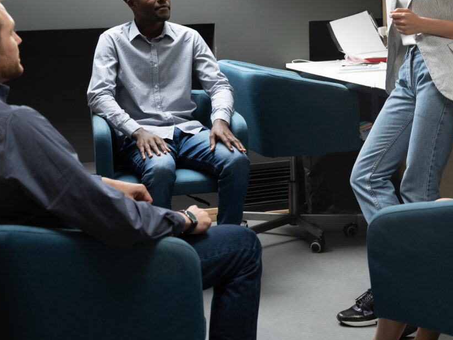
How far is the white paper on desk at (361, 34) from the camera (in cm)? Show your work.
Edges: (362, 11), (382, 58)
True span ~ 27.9 cm
Span in the image = sqrt((382 - 362)**2 + (58 - 11)**2) = 51 px
Focal length ~ 730 px
Distance = focal length * true span / span in the image = 730 * 27.9 / 51 = 399.4 cm
